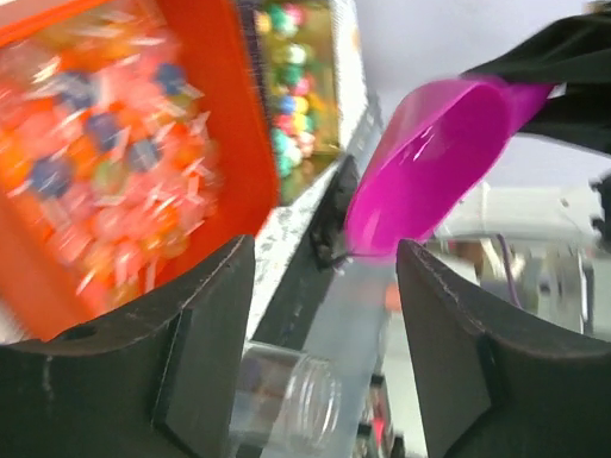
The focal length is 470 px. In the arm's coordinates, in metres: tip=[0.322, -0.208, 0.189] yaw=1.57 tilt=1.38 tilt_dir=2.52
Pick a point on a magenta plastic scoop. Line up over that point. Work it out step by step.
Magenta plastic scoop: pixel (448, 132)
Where the gripper would land: (52, 238)
Error right in the picture ≈ 0.100 m
Error up in the picture ≈ 0.052 m
Picture right, in the arm's axes = (cos(yaw), sin(yaw)) = (cos(1.57), sin(1.57)) = (0.001, 1.000)
Picture up, in the arm's axes = (-sin(yaw), cos(yaw)) = (-1.000, 0.001)
Move = error right × picture right + error up × picture up = 0.100 × (0.001, 1.000) + 0.052 × (-1.000, 0.001) = (-0.052, 0.100) m
Target = tip + move = (0.322, -0.208) + (-0.052, 0.100) = (0.270, -0.108) m
Length of the move = √((-0.052)² + 0.100²) = 0.113 m
Lined up already (within 0.02 m)? 0.113 ≥ 0.02, so no
